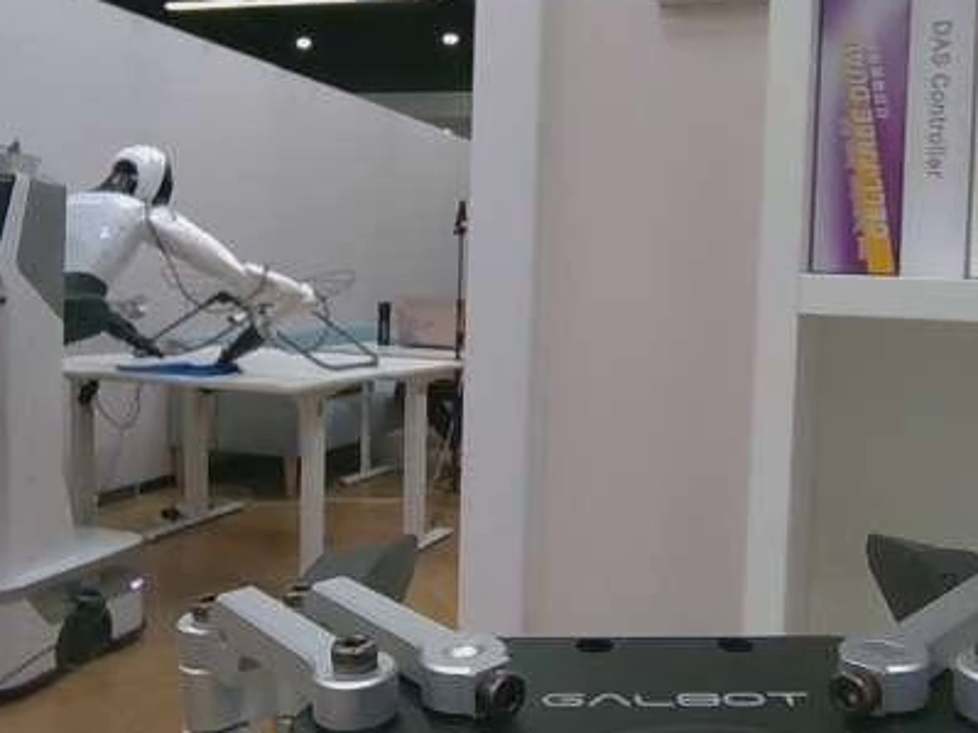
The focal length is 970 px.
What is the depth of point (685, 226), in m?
0.691
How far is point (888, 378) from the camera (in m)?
0.643
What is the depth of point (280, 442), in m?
4.401
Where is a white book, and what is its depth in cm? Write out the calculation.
Pixel: (937, 182)
Edge pixels: (906, 98), (970, 101)
Span in pixels = √((970 - 906)² + (101 - 98)²) = 64 px
Actual span ≈ 2.9 cm
Depth = focal length × actual span / span in pixels = 970 × 2.9 / 64 = 44.0 cm
